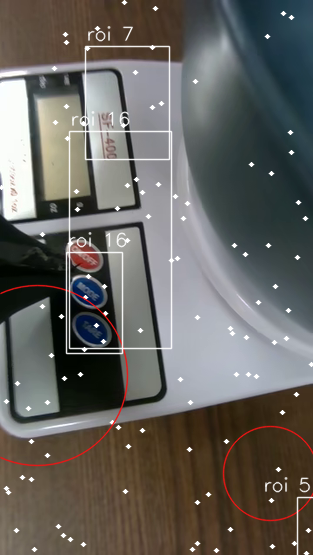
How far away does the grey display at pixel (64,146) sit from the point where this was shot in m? 0.118
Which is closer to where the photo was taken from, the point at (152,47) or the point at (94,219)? point at (94,219)
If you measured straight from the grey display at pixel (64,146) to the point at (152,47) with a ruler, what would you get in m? 0.094
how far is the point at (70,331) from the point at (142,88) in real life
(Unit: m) 0.110
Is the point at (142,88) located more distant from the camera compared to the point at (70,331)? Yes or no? Yes.
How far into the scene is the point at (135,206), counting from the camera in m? 0.114
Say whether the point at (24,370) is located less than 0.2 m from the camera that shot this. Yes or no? Yes.
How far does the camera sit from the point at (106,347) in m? 0.104
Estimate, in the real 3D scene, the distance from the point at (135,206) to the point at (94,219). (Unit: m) 0.017
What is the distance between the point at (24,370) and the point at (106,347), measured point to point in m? 0.030
